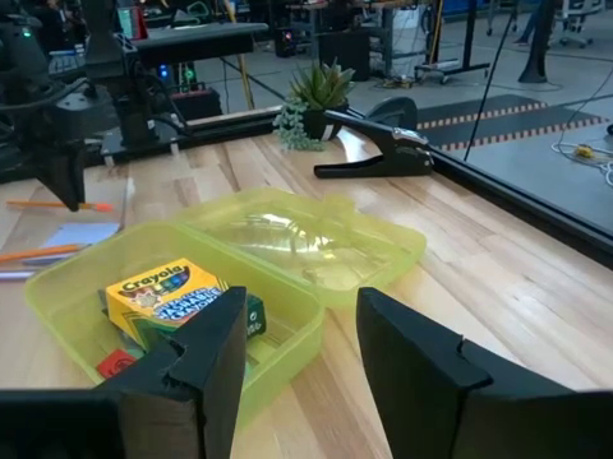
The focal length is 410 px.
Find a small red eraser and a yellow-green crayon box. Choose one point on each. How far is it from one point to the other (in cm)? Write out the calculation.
Small red eraser: pixel (110, 364), depth ≈ 27.4 cm
Yellow-green crayon box: pixel (158, 298), depth ≈ 29.9 cm
Offset across the image ≈ 4.7 cm
Depth offset = 29.9 - 27.4 = 2.5 cm
Distance = sqrt(offset across the image^2 + depth offset^2) = sqrt(4.7^2 + 2.5^2) = 5.3 cm
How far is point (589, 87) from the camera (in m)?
3.383
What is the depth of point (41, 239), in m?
0.469
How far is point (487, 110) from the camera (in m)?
3.149
